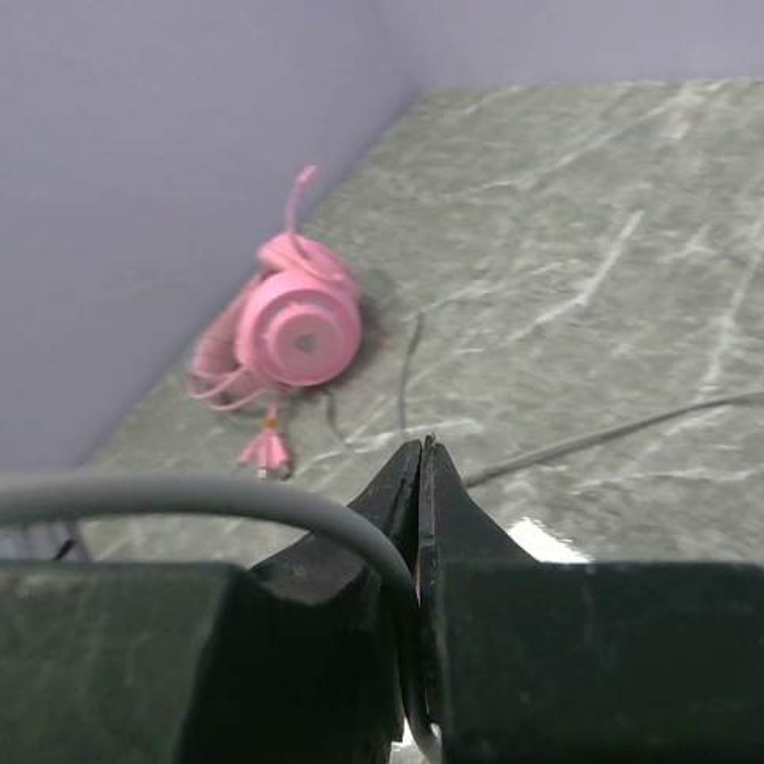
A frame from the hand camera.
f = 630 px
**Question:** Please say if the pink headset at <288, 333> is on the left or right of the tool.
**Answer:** Left

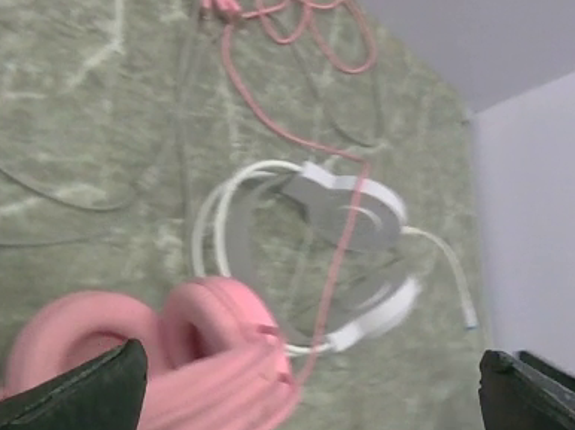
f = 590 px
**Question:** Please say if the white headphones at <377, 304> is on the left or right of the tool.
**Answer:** Right

